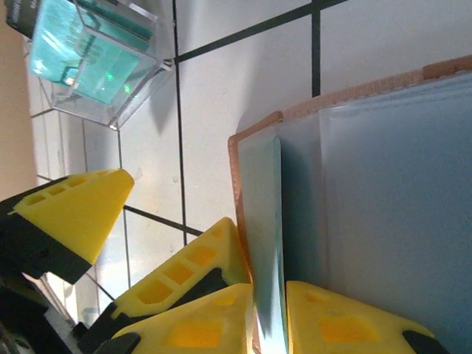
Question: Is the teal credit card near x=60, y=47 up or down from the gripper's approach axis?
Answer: up

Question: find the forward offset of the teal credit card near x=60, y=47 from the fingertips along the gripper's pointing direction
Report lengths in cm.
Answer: 14.6

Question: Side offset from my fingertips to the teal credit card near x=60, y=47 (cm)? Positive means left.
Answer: 12.7

